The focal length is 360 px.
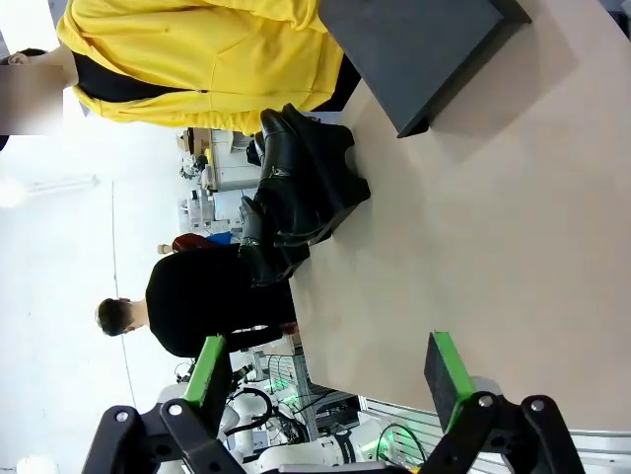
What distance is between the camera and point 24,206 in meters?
3.730

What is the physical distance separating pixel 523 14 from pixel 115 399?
491.5 cm

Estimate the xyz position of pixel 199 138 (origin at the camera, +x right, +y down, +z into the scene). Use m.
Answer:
(-1.437, -1.297, 4.127)

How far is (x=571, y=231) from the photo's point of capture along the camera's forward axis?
0.277 metres

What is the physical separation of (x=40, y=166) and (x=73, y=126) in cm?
72.7

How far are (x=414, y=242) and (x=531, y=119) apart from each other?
0.272 meters

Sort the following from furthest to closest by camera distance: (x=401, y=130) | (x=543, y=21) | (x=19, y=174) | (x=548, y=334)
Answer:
(x=19, y=174)
(x=401, y=130)
(x=548, y=334)
(x=543, y=21)

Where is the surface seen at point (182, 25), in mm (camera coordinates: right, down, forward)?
(-229, -376, 505)

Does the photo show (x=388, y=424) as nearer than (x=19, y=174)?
Yes

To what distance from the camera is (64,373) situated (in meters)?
3.526

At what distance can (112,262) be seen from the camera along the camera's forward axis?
4.126m

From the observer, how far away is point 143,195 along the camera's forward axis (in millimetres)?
4490

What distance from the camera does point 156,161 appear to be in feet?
15.238

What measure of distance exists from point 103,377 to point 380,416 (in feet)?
13.540

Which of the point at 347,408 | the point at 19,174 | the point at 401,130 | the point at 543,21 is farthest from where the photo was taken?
the point at 19,174

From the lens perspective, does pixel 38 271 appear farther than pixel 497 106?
Yes

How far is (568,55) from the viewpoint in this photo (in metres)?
0.238

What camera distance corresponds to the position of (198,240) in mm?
4531

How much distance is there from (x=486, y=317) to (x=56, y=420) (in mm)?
5074

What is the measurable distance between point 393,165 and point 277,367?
215.0 cm

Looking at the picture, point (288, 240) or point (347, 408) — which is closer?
point (288, 240)

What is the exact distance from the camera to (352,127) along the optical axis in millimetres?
674

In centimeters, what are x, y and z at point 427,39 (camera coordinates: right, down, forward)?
(11.8, -21.7, 32.3)
